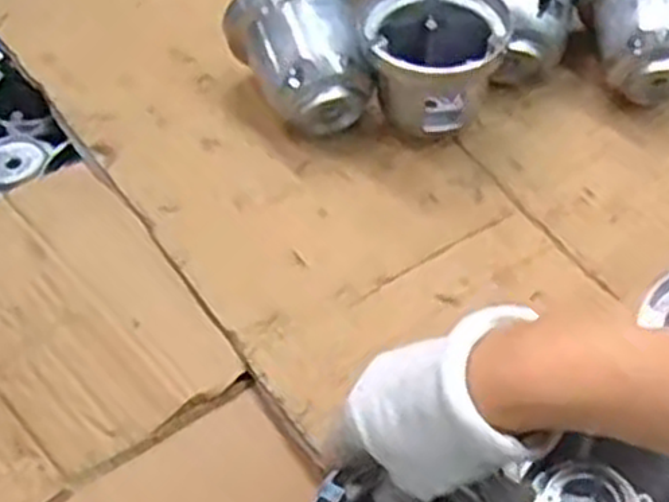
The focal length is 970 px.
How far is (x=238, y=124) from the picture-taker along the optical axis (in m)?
0.662

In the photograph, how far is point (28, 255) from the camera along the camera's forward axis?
59.6cm

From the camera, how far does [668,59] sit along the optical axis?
2.040ft

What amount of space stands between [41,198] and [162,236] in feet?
0.265

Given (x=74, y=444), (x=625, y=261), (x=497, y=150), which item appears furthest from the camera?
(x=497, y=150)

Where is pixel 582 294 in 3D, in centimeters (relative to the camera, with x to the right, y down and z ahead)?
(14.9, 2.6, 57.6)

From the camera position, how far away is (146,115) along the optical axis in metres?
0.673

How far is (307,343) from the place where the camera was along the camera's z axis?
56.3 cm

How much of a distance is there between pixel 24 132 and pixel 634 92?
421 mm

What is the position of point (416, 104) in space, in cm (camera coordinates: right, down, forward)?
(5.3, -9.3, 62.5)

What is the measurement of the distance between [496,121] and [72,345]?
1.022ft

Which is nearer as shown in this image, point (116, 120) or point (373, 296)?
point (373, 296)

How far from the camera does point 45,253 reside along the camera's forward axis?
0.597m

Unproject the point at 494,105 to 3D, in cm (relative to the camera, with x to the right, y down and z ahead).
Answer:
(11.0, -10.0, 66.9)

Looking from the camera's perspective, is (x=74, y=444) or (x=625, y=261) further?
(x=625, y=261)

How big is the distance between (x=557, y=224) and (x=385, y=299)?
0.127m

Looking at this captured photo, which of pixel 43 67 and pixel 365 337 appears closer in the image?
pixel 365 337

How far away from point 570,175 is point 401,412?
30.4cm

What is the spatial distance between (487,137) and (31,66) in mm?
326

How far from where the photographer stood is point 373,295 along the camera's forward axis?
58.1 cm

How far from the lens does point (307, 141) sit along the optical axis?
65.2cm

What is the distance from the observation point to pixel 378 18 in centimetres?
62.0

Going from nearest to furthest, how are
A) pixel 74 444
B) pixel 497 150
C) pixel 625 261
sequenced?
pixel 74 444, pixel 625 261, pixel 497 150
